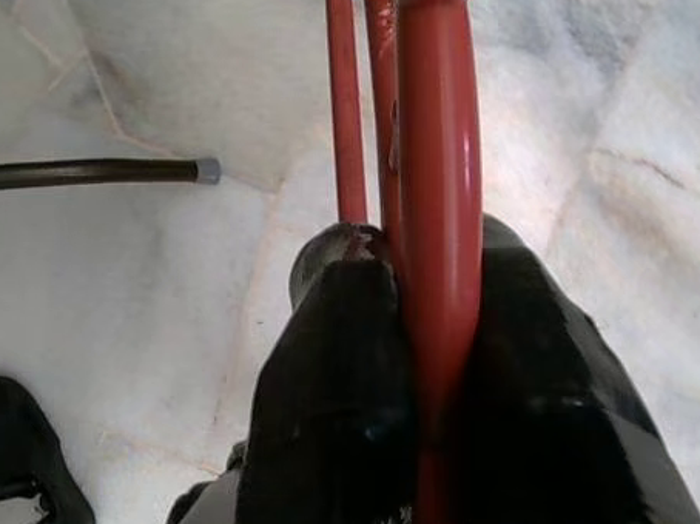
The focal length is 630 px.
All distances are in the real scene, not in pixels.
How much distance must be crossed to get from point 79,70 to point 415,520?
660 millimetres

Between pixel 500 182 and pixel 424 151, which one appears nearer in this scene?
pixel 424 151

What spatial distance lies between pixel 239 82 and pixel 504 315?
1.977 ft

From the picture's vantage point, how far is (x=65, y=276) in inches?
24.47

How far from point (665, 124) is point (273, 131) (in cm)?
39.1

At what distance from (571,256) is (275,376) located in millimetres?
613

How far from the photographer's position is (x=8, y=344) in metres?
0.621

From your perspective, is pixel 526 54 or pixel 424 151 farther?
pixel 526 54

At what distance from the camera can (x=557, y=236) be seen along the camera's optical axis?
0.629 meters

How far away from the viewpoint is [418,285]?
0.207ft

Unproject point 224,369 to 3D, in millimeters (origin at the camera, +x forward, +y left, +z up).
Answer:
(622, 126, -108)

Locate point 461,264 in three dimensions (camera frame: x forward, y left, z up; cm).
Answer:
(6.2, -1.1, 0.0)

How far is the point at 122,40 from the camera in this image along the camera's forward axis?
625 millimetres

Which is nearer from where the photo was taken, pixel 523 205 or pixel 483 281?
pixel 483 281

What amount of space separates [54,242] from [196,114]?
0.625 ft

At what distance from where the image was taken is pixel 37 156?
2.044 feet

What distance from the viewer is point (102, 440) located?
2.036 ft

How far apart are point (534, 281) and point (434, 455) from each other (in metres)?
0.022

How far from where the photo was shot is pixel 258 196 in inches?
24.55

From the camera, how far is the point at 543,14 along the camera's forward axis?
0.627 meters

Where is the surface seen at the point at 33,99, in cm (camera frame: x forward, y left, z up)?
(62.3, 31.4, 16.1)
